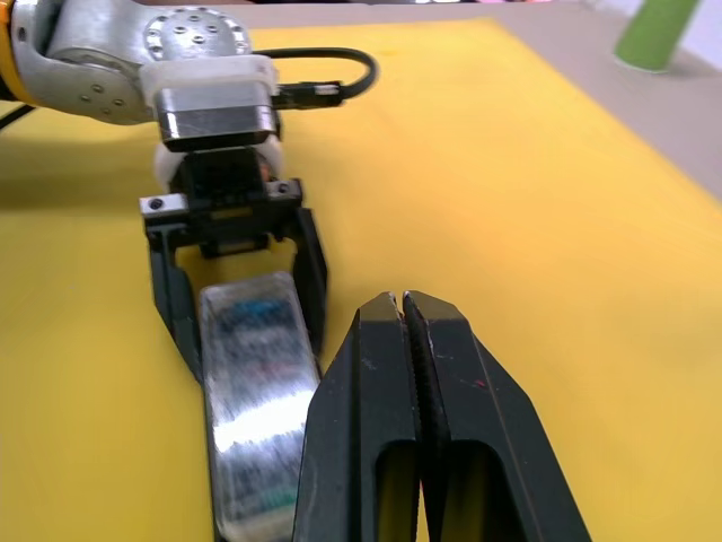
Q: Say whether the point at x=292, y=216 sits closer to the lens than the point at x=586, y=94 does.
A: Yes
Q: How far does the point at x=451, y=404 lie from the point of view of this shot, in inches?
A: The depth is 2.4 in.
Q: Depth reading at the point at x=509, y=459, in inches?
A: 2.2 in from the camera.
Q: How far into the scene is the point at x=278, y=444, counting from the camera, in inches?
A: Approximately 5.9 in.
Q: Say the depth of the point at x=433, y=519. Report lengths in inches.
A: 2.6 in from the camera.
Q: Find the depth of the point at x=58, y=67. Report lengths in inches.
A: I'd say 8.2 in.
